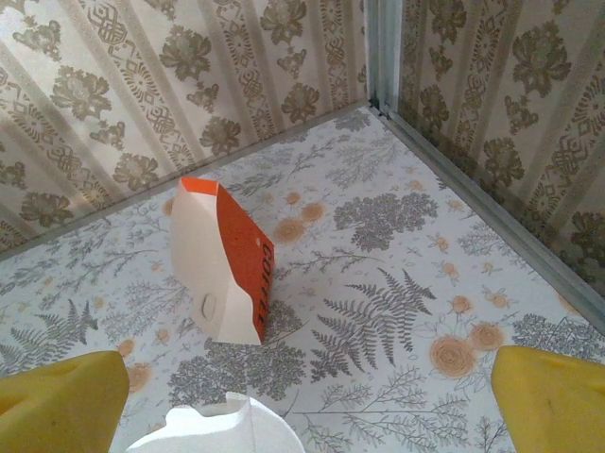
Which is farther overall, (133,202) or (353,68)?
(353,68)

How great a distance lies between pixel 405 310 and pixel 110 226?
42.8 centimetres

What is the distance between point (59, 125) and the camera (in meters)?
0.477

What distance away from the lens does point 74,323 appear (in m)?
0.446

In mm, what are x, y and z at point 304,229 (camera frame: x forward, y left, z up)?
(478, 1, -5)

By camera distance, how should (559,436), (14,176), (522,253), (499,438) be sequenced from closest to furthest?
(559,436), (499,438), (522,253), (14,176)

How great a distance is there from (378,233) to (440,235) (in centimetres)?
7.4

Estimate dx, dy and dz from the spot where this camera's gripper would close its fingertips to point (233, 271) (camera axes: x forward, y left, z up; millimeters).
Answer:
(249, 67, -6)

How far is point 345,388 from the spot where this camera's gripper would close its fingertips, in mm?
291

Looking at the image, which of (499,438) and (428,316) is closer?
(499,438)

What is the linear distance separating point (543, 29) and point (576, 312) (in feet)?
0.903

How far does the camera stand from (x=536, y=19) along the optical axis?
0.342 metres

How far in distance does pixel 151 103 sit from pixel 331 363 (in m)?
0.414

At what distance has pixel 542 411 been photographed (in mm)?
76

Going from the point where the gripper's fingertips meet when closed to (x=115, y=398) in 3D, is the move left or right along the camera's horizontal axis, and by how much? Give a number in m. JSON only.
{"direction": "left", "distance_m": 0.048}

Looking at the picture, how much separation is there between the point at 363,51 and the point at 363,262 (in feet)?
1.188

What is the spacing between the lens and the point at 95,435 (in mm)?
81

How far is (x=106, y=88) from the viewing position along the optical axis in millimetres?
471

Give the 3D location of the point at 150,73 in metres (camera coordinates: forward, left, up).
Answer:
(0.480, 0.203, 0.201)

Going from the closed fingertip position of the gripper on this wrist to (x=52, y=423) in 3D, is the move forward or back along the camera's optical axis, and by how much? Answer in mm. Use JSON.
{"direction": "back", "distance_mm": 25}

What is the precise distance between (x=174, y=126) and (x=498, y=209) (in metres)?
0.462

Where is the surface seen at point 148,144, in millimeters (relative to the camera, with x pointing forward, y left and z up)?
(547, 233, 121)

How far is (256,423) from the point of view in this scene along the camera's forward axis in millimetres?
182

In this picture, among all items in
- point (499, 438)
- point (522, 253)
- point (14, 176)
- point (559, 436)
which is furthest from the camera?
point (14, 176)

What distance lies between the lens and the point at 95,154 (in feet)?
1.716

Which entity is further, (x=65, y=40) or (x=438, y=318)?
(x=65, y=40)

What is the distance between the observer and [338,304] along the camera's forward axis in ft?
1.342
